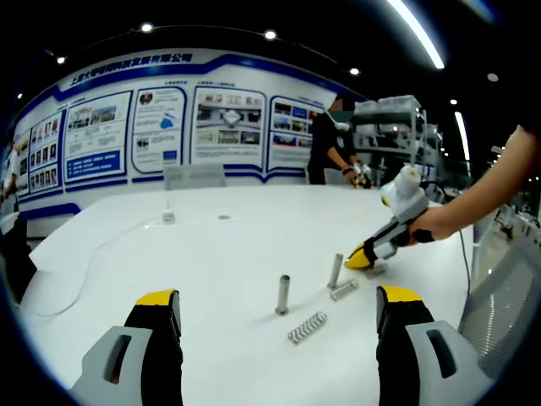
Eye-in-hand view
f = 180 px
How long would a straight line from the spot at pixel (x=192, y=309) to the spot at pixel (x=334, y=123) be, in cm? 166
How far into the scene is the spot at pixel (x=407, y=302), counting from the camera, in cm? 7
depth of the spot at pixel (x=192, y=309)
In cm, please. 19
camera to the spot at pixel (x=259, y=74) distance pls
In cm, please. 198
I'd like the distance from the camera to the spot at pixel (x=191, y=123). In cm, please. 181
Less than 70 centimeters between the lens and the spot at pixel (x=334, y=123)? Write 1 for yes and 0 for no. 0
